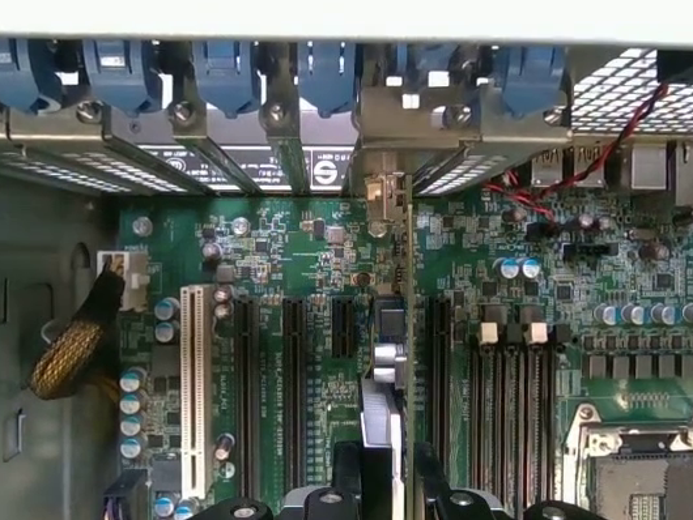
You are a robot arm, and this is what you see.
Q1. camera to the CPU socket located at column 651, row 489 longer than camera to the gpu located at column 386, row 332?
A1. Yes.

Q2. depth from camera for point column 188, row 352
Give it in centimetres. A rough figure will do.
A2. Looks like 21 cm.

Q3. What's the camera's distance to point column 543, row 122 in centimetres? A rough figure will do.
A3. 11 cm from the camera.

